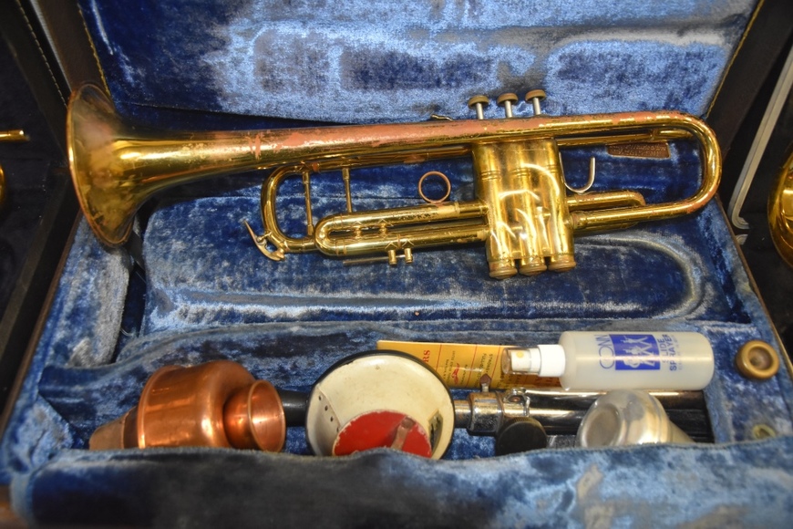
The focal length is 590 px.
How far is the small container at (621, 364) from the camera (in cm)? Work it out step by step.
Edge pixels: (503, 360), (714, 360)
Physical size ≈ 14.1 cm
Size in the image = 714 - 503 = 211 px
Distance = focal length · physical size / size in the image = 590 · 14.1 / 211 = 39.4 cm
